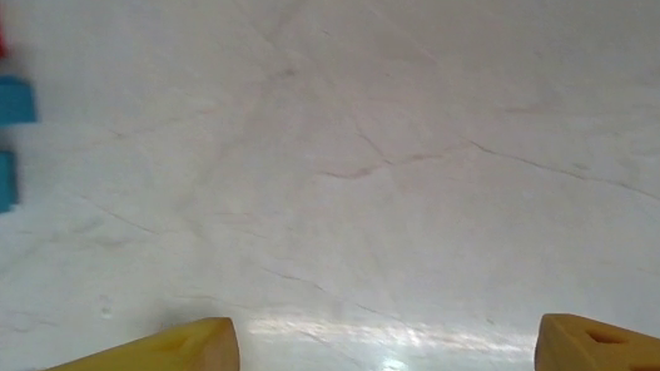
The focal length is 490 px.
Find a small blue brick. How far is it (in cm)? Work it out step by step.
Location: (9, 103)
Endpoints: (9, 77), (9, 124)
Apparent span = 124 − 77 = 47 px
Real span ≈ 2.4 cm
Distance = focal length × real span ÷ apparent span = 490 × 2.4 ÷ 47 = 25.0 cm
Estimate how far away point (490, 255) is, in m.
0.20
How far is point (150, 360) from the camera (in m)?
0.07
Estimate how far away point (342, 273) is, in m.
0.22
